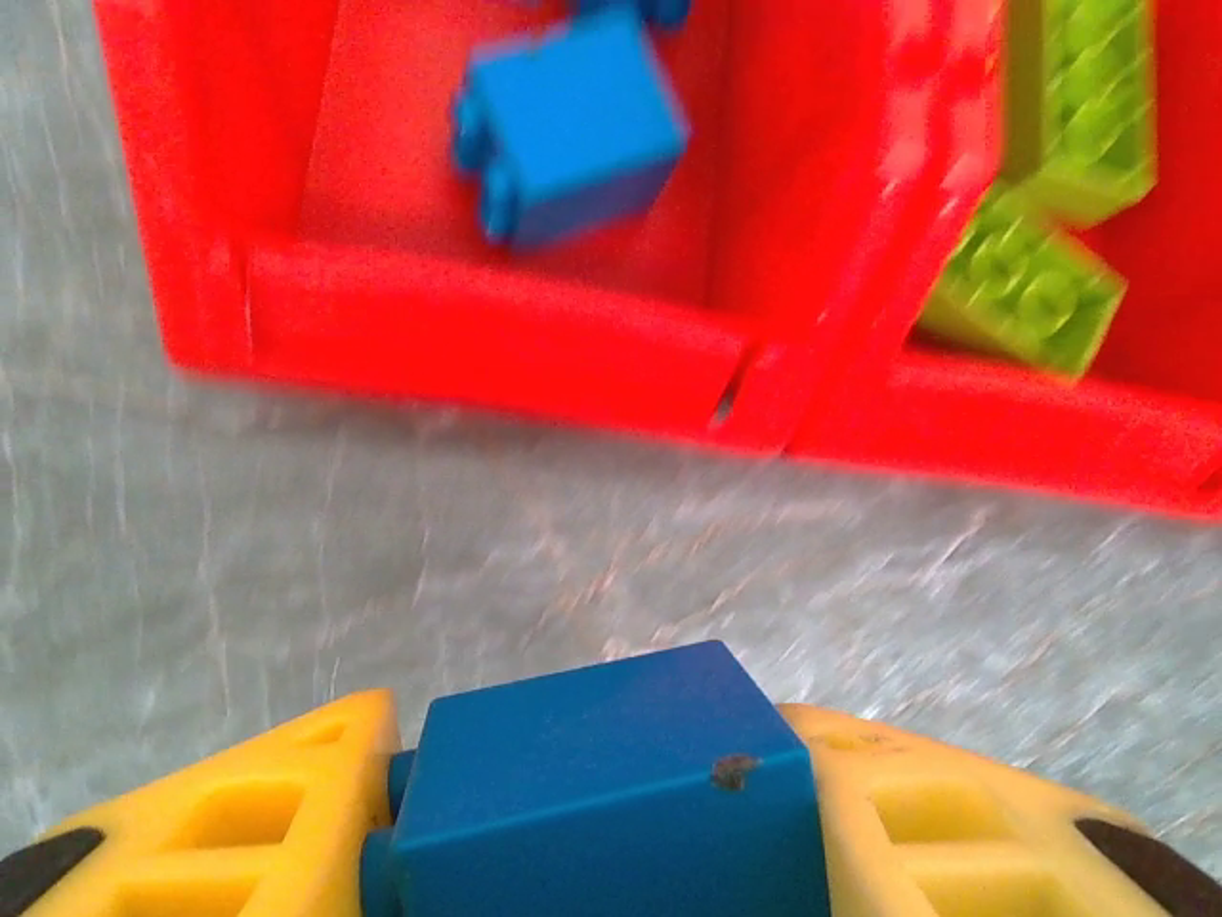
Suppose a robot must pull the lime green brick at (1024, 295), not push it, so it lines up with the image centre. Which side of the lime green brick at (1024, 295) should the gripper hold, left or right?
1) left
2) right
1
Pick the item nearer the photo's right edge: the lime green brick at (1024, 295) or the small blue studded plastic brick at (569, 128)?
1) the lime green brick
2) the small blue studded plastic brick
1
